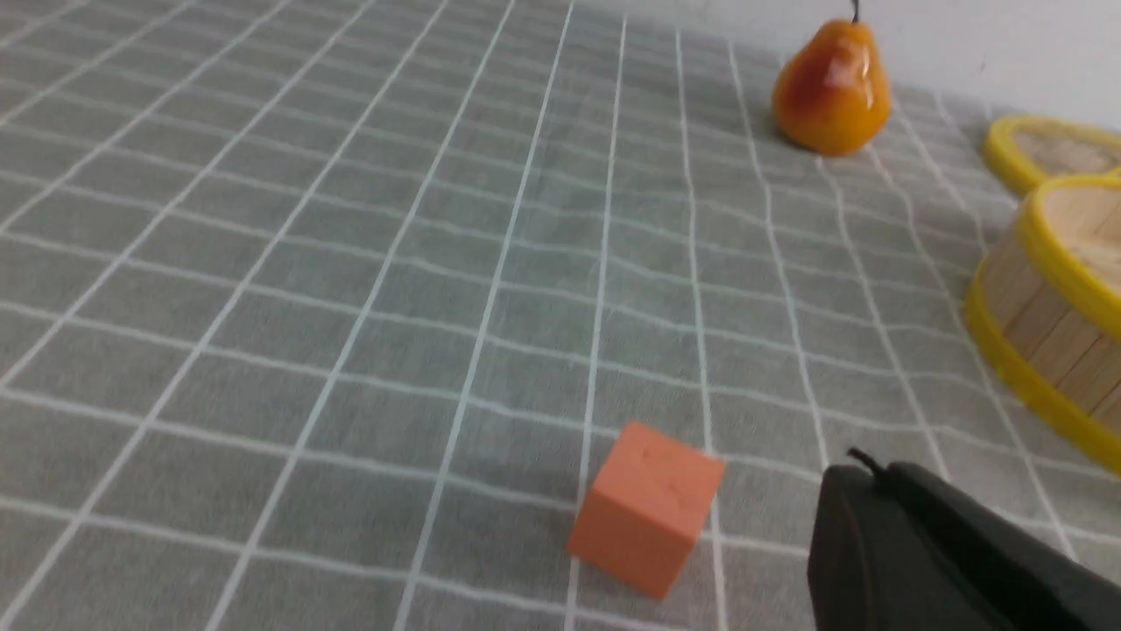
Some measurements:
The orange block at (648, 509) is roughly 0.035 m across.
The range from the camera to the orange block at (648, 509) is 0.241 m.
